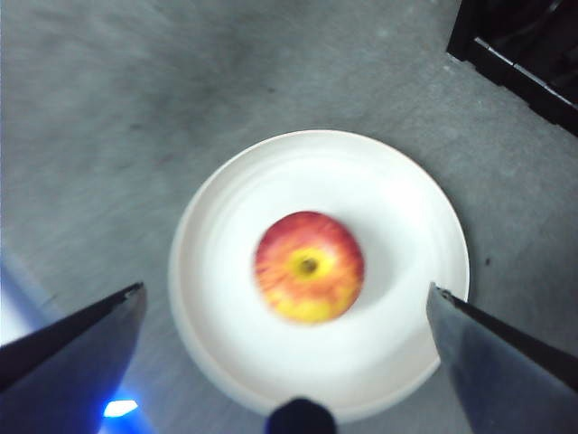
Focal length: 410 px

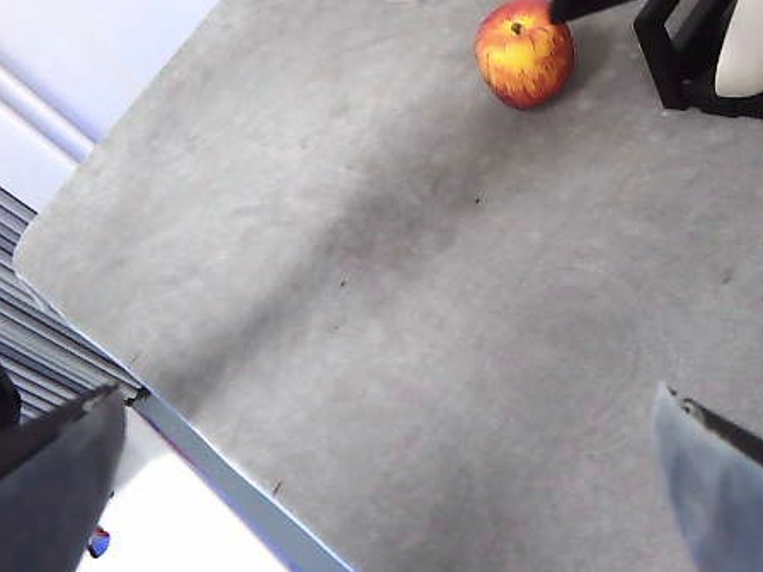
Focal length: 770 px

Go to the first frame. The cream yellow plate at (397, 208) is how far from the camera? 0.292 m
